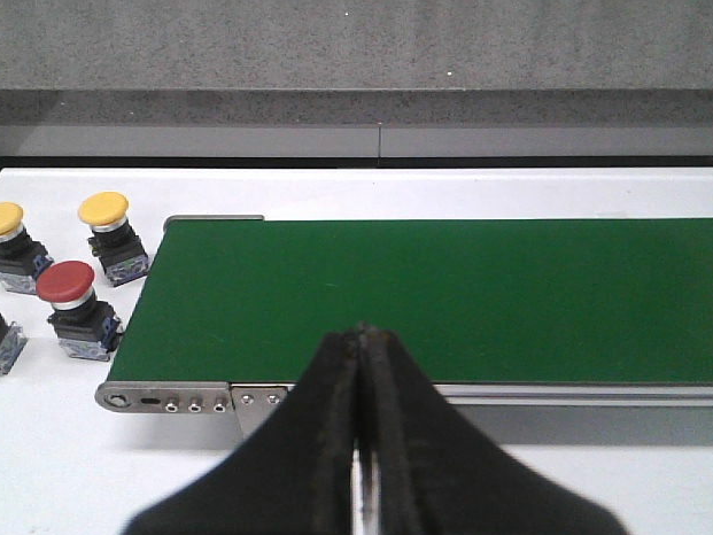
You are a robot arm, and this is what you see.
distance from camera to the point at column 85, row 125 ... 581 mm
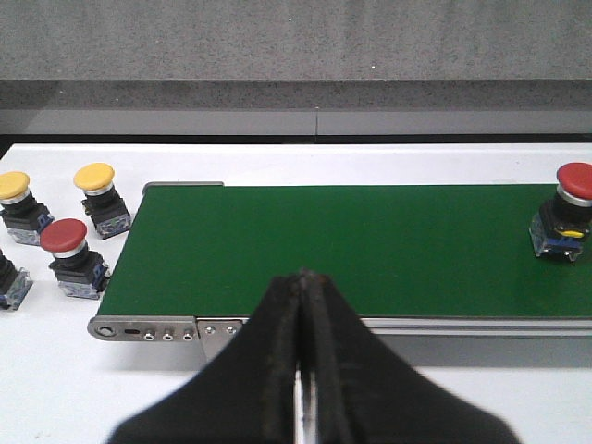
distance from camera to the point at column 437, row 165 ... 577 mm
